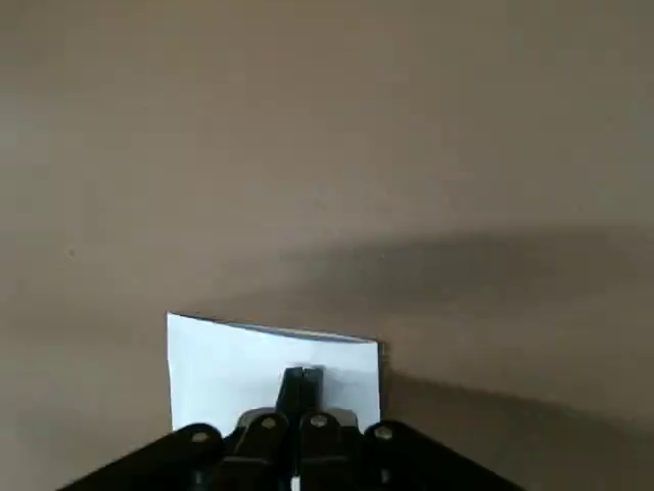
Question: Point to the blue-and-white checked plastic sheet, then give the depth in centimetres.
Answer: There isn't a blue-and-white checked plastic sheet in this view.

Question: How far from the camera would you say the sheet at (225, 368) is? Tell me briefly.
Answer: The sheet at (225, 368) appears at a camera distance of 21cm.

